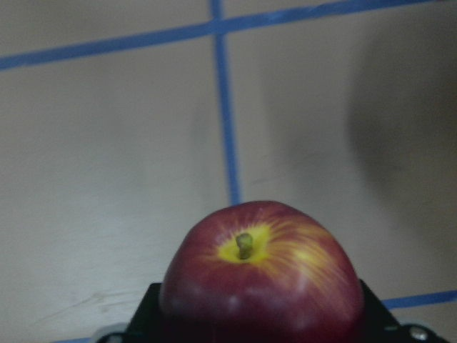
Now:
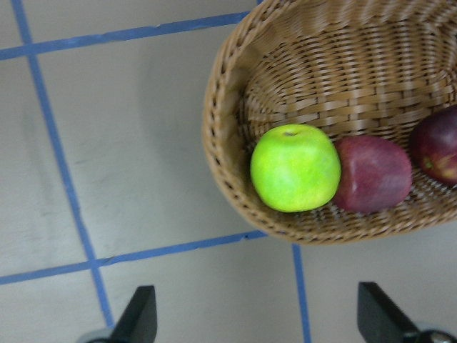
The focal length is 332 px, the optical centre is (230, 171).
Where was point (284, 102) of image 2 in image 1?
out of view
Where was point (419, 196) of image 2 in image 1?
out of view
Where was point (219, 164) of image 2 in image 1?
out of view
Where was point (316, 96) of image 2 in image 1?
out of view
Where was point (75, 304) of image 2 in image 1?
out of view
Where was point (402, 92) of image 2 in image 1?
out of view
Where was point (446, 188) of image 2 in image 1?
out of view
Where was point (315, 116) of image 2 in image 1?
out of view
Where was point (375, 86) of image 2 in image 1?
out of view
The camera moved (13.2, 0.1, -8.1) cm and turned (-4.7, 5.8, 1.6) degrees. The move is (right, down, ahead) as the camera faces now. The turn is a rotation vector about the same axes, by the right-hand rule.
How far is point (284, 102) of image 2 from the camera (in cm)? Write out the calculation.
Match in image 1: out of view, so can't triangulate
Depth ≈ 35.0 cm
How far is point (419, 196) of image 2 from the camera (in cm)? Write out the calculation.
Match in image 1: out of view, so can't triangulate
Depth ≈ 36.1 cm
